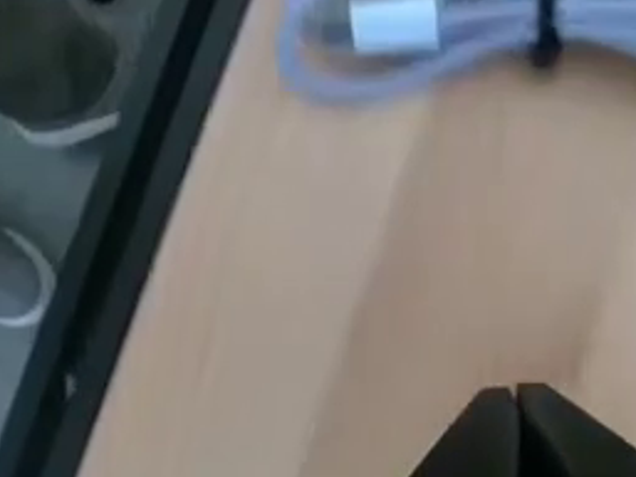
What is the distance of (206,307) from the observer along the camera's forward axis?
0.571ft

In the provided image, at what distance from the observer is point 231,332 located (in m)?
0.172

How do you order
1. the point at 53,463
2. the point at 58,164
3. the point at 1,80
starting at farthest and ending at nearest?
the point at 58,164, the point at 1,80, the point at 53,463

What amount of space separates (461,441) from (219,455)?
9.6cm

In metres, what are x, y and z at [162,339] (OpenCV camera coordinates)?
(-0.032, 0.022, 0.176)

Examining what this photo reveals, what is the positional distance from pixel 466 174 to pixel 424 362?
1.55 inches

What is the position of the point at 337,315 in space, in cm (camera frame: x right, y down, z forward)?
(0.5, 1.6, 16.6)

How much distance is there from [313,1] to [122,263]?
6.9cm

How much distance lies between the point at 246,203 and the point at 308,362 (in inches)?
1.43

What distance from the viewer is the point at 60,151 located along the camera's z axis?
114.8cm

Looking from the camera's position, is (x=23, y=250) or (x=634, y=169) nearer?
(x=634, y=169)

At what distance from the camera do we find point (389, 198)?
16.7 centimetres

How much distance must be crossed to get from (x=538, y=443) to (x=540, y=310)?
0.076 meters

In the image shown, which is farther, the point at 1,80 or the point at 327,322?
the point at 1,80

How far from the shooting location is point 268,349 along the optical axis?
16.9 centimetres

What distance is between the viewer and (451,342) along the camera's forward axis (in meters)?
0.159

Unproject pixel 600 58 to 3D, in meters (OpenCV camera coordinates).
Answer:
(0.058, -0.037, 0.159)

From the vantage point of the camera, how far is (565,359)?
152mm

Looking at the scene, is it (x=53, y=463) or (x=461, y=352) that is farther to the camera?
(x=53, y=463)

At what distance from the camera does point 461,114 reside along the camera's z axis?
165mm

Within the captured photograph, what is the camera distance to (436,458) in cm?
7.9

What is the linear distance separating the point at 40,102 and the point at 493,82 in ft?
3.238

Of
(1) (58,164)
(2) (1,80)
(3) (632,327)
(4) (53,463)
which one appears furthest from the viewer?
(1) (58,164)
